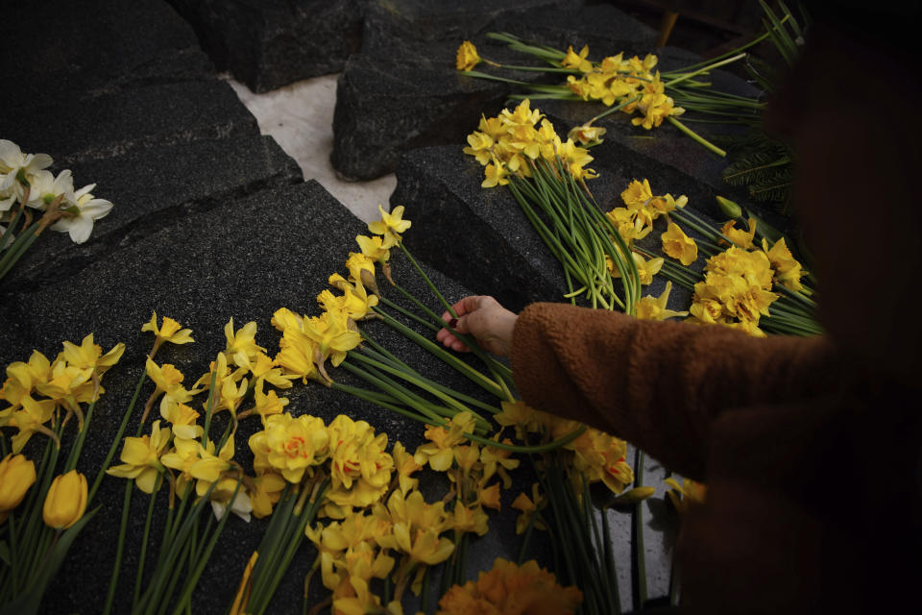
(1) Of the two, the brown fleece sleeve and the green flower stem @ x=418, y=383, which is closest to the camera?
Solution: Closer: the brown fleece sleeve
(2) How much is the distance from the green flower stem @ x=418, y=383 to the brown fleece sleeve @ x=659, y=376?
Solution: Around 30.3 cm.
